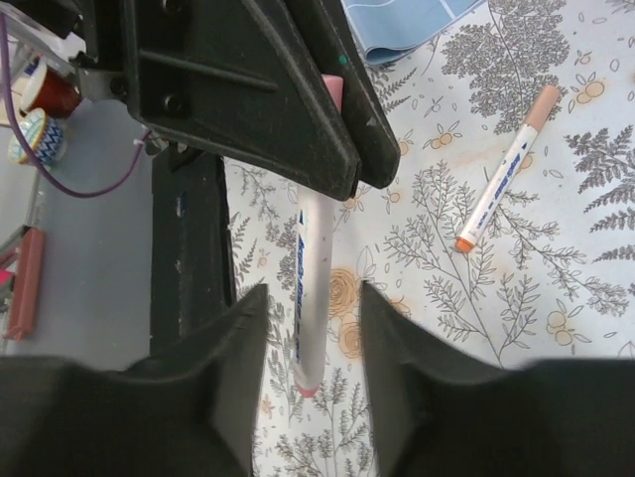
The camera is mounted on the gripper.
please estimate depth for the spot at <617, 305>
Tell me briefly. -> The spot at <617, 305> lies at roughly 20.7 centimetres from the camera.
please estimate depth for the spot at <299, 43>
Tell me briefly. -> The spot at <299, 43> lies at roughly 10.6 centimetres from the camera.
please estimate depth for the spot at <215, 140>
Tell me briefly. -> The spot at <215, 140> lies at roughly 12.7 centimetres from the camera.
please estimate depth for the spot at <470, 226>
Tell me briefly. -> The spot at <470, 226> lies at roughly 25.6 centimetres from the camera.
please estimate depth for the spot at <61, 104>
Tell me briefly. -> The spot at <61, 104> lies at roughly 81.8 centimetres from the camera.
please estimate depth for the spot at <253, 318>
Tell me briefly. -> The spot at <253, 318> lies at roughly 10.7 centimetres from the camera.
